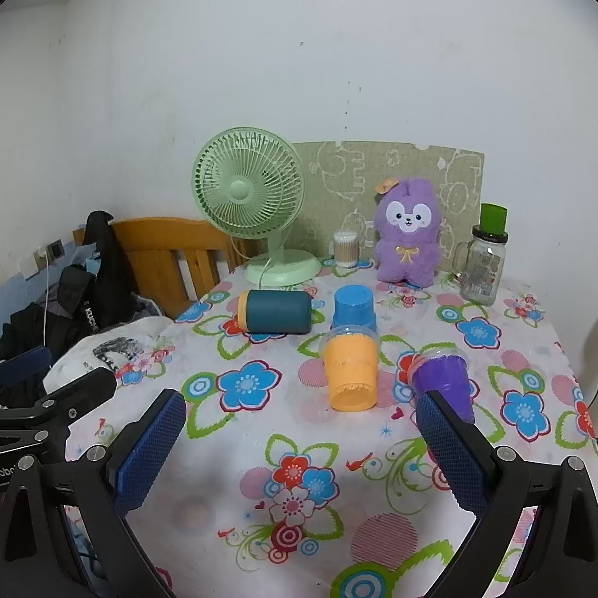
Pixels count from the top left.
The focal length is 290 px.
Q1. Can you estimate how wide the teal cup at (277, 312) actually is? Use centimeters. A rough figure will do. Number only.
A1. 7

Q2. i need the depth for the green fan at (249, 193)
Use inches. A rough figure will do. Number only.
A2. 18

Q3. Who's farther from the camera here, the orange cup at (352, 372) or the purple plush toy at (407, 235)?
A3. purple plush toy

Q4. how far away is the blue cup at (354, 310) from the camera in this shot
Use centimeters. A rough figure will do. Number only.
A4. 37

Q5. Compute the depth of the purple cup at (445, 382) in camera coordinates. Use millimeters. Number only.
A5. 260

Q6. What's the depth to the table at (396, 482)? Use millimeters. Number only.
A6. 231

